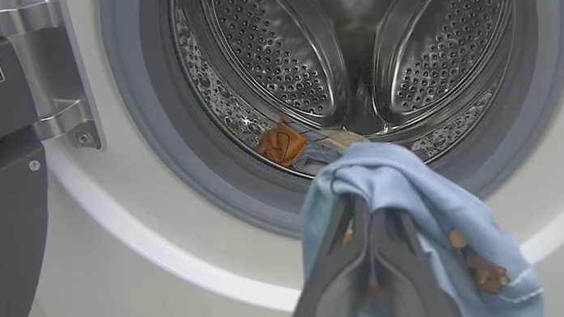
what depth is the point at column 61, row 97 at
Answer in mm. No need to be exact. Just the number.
309
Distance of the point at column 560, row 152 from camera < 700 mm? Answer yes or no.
yes
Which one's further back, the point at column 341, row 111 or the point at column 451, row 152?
point at column 341, row 111
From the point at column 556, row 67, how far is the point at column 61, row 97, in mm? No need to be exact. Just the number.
347
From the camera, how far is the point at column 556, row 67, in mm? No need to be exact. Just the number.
236
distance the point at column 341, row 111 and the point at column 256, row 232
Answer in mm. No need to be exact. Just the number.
294
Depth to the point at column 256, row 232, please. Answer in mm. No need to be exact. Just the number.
372
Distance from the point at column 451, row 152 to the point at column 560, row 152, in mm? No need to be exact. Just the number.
93
